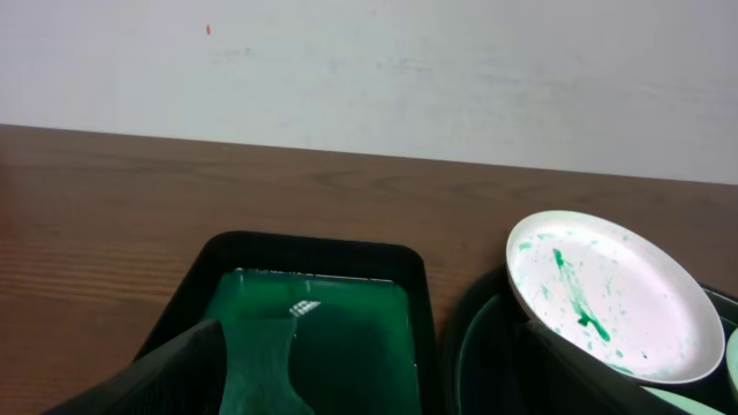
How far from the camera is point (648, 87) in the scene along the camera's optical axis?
1.850 ft

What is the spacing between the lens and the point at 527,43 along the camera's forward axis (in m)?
0.528

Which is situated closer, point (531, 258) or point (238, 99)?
point (531, 258)

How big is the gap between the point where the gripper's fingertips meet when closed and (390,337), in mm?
215

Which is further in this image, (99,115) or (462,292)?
(99,115)

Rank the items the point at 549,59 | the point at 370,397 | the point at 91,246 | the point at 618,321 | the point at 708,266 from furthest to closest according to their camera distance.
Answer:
the point at 549,59 → the point at 708,266 → the point at 91,246 → the point at 618,321 → the point at 370,397

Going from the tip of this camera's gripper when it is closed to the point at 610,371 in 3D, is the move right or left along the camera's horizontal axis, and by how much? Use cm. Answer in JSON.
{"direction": "right", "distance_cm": 4.4}

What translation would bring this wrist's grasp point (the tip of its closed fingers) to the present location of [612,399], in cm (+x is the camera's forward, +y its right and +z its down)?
(-3.5, 4.0, -0.3)

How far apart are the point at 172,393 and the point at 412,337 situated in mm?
249

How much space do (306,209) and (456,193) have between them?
211mm

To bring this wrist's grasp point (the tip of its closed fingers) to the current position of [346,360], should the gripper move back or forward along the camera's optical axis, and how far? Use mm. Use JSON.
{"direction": "forward", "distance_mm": 180}

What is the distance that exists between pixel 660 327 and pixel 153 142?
65.7 cm

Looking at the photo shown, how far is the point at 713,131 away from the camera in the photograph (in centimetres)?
60.4

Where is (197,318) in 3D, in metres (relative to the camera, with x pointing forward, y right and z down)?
(0.292, -0.136, 0.087)

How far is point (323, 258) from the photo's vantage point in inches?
13.14

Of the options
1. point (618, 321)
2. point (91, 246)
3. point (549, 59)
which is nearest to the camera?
point (618, 321)

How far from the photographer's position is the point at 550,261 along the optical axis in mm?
363

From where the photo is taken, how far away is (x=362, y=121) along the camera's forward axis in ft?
1.888

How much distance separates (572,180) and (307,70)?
1.468ft

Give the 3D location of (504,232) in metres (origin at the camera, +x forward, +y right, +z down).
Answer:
(0.450, 0.160, 0.029)

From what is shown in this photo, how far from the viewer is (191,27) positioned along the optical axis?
502 mm

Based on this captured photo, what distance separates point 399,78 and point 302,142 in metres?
0.177

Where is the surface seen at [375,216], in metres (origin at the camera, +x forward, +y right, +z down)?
(0.452, 0.005, 0.010)

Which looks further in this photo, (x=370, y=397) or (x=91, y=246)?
(x=91, y=246)

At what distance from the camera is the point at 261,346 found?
278mm

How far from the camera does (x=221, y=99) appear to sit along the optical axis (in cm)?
55.1

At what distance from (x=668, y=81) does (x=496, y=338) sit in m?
0.523
